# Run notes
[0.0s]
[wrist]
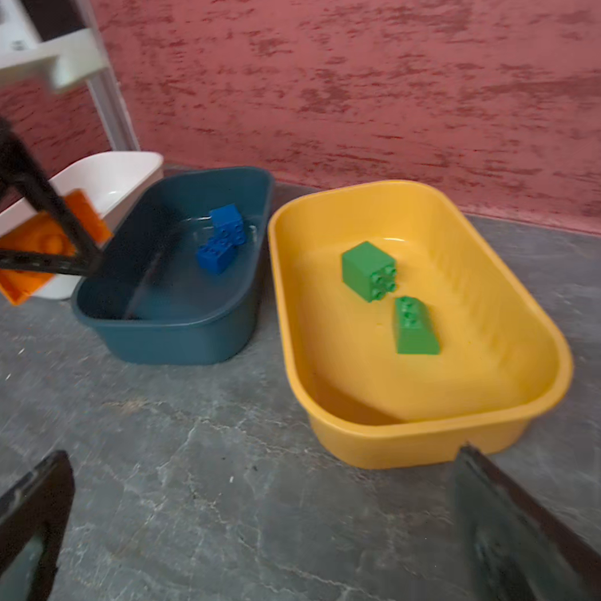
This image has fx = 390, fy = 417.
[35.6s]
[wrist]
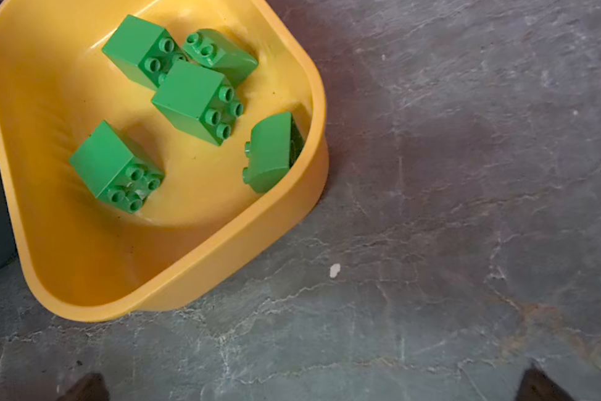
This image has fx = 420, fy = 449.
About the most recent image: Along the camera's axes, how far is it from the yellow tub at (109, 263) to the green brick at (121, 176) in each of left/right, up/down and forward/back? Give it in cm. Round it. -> Right by 1 cm; up by 5 cm; forward by 0 cm
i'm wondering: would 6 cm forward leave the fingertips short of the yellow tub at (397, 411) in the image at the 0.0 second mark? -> Yes
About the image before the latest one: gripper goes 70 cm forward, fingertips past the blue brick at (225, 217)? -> Yes
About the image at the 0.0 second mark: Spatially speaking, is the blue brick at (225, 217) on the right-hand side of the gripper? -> No
